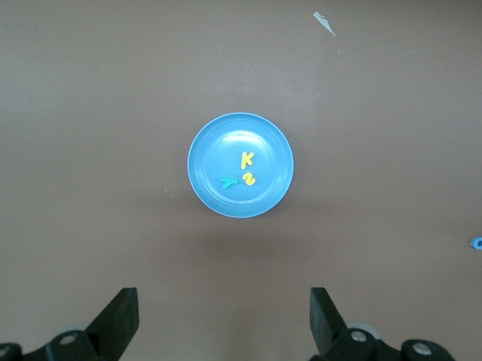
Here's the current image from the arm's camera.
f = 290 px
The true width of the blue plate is 0.197 meters.
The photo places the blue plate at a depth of 0.561 meters.
